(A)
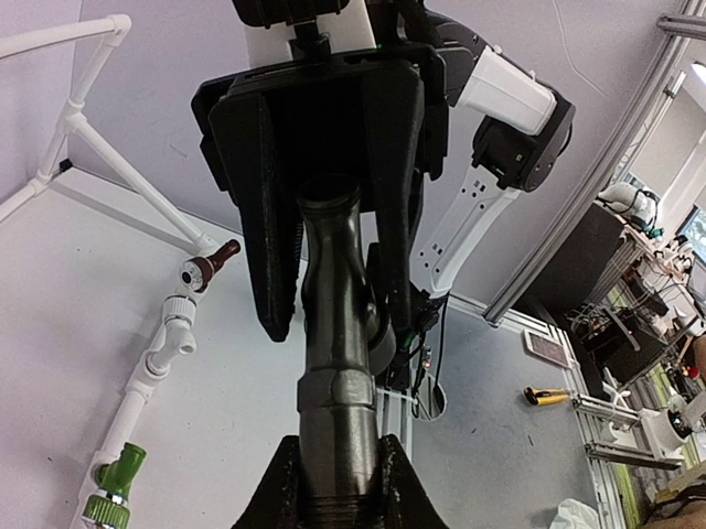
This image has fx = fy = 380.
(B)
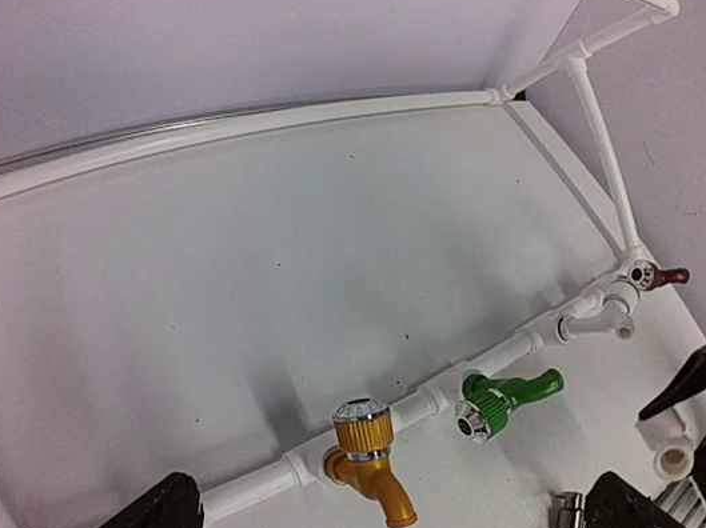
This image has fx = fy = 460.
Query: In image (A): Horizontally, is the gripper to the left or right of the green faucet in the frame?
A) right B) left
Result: A) right
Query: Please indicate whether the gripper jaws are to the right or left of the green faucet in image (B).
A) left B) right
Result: A) left
